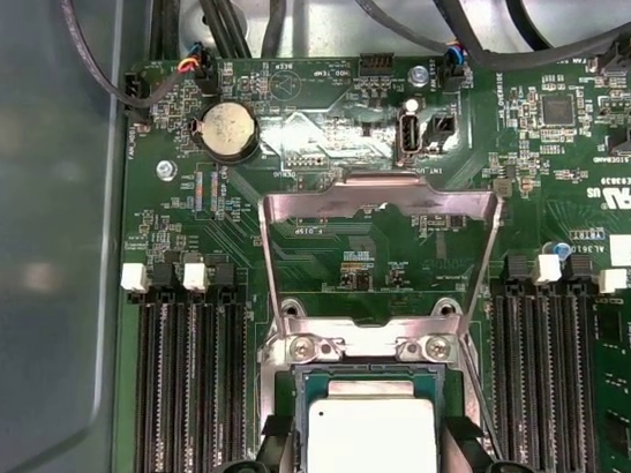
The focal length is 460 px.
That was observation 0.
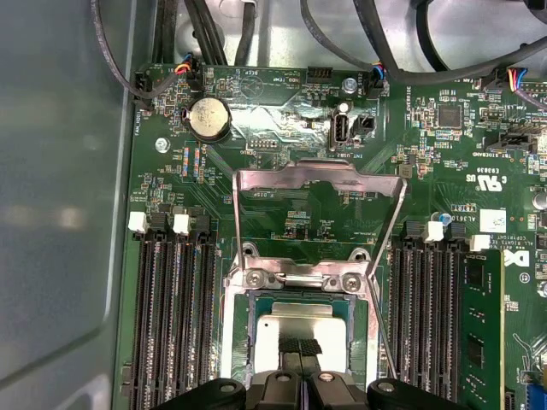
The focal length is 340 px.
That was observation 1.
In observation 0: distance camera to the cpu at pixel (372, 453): 14.6 cm
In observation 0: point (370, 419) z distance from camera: 14.8 cm
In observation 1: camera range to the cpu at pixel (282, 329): 15.8 cm
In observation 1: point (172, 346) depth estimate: 16.4 cm
